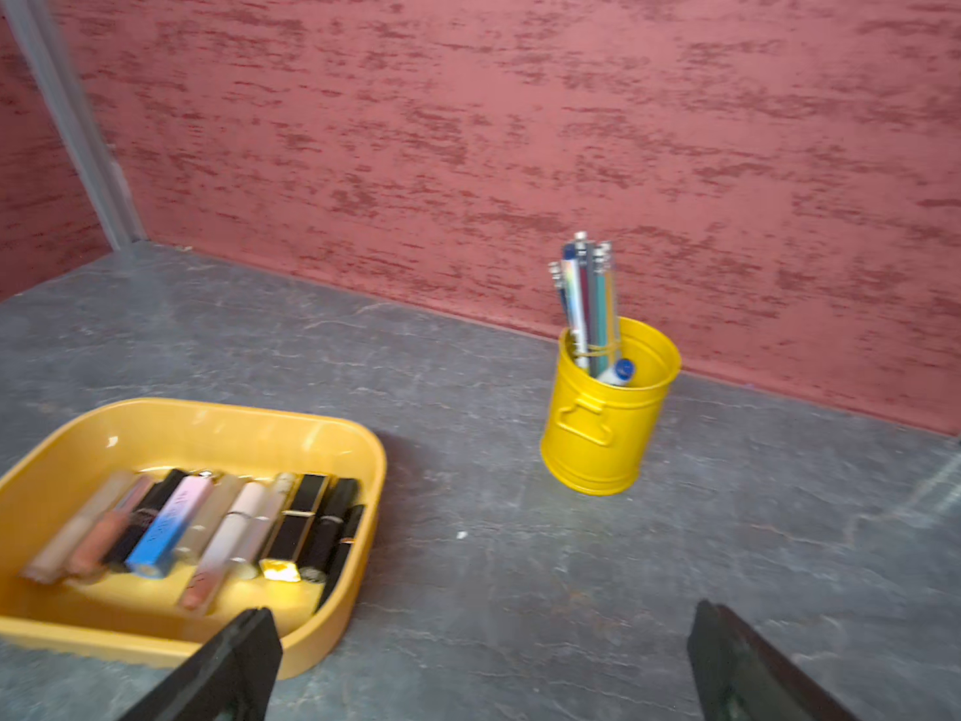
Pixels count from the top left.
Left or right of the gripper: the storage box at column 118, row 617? left
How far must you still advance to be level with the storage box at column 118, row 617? approximately 132mm
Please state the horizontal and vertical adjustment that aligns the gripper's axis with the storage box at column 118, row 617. left by 240mm; down by 171mm
